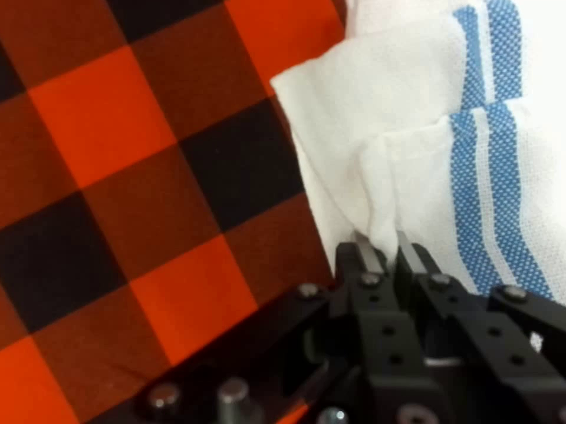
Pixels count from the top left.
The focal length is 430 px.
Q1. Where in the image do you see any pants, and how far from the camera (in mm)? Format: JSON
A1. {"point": null, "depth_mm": null}

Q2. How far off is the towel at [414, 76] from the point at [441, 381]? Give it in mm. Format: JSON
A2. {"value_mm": 96}

